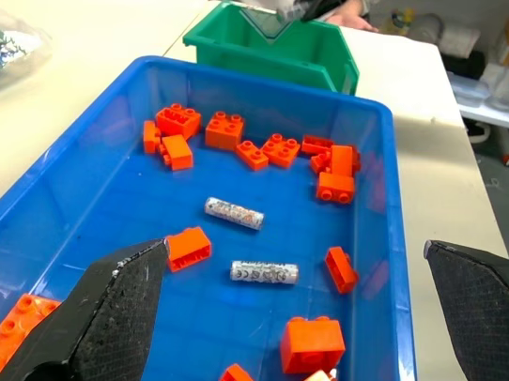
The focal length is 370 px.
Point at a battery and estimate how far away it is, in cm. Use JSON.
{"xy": [247, 218], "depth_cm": 28.6}
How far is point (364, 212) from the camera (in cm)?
28.7
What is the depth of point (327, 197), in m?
0.32
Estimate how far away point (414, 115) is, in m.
0.48
